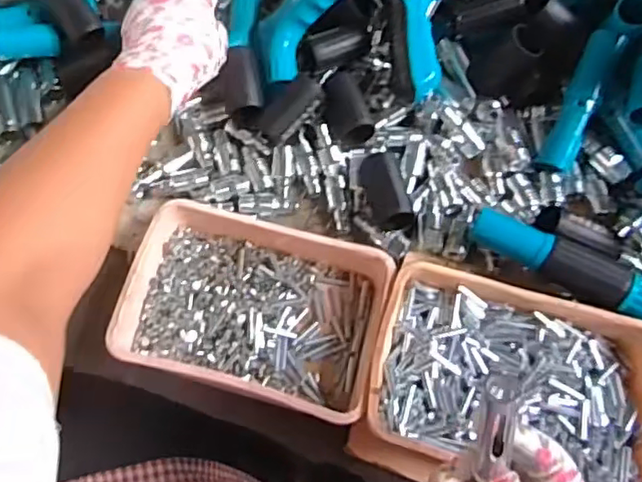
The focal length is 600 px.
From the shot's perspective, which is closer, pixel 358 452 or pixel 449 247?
pixel 358 452

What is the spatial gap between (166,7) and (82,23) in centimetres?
12.3

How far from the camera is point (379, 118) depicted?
57.9 centimetres

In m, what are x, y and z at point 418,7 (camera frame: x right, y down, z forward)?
(0.085, -0.210, 0.551)

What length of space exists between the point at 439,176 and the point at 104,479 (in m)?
0.427

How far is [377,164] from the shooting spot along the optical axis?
1.712 feet

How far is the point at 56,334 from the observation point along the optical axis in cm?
36.6

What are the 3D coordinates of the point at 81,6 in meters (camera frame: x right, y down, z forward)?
(-0.229, -0.223, 0.549)

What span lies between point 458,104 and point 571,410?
276 mm

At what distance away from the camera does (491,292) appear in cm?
49.6

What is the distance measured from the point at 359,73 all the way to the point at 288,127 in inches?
3.97

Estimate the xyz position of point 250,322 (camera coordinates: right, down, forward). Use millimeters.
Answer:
(-59, 66, 483)

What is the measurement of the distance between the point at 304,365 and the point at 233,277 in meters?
0.096

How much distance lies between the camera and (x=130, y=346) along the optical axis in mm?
479

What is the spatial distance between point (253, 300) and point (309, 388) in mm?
86

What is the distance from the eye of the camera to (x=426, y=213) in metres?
0.535

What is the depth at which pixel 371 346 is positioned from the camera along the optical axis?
1.498ft

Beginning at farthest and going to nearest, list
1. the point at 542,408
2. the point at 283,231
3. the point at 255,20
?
the point at 255,20 → the point at 283,231 → the point at 542,408

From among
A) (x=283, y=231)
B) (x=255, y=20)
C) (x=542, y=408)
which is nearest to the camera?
(x=542, y=408)

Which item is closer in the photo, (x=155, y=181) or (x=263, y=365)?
(x=263, y=365)

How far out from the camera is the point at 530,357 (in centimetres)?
47.4

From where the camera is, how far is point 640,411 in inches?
18.64
